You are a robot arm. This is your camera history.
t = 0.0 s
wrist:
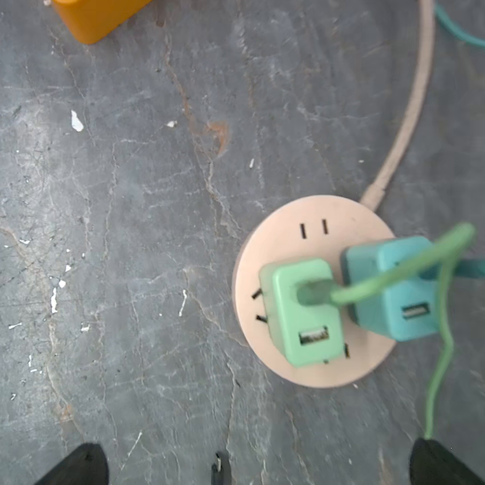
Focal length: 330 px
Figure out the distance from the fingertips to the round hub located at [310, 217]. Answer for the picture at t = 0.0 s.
~11.9 cm
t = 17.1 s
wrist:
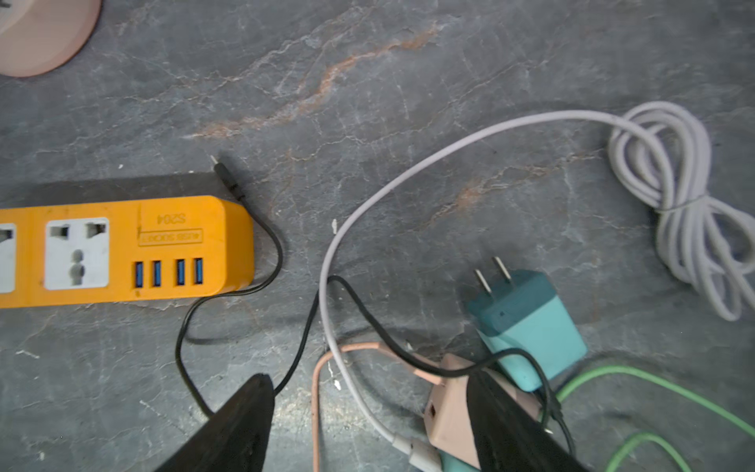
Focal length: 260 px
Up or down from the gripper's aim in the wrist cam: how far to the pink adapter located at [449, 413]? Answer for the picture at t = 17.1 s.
4.9 cm down
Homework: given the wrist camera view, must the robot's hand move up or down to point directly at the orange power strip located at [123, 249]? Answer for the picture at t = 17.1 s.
up
